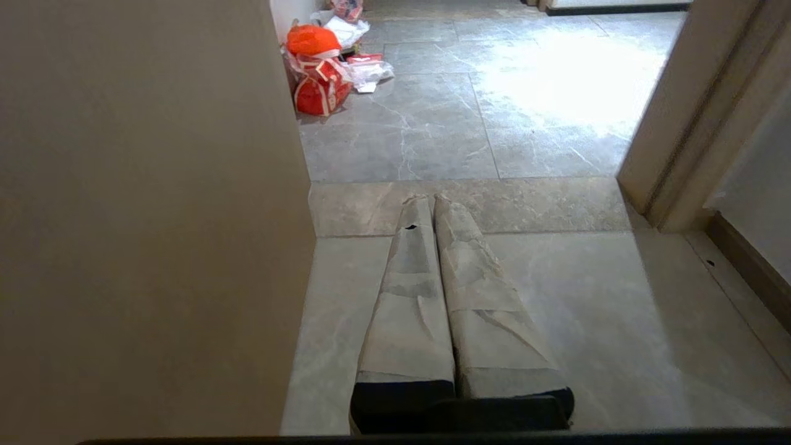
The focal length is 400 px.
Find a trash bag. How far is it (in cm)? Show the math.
Location: (311, 41)
Edges: (287, 37), (340, 45)
Apparent span = √((340 - 287)² + (45 - 37)²) = 54 px
True span ≈ 19.6 cm
Distance from the camera = focal length · true span / apparent span = 400 · 19.6 / 54 = 145.2 cm
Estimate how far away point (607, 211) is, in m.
1.18
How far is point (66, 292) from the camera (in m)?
0.30
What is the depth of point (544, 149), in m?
1.42
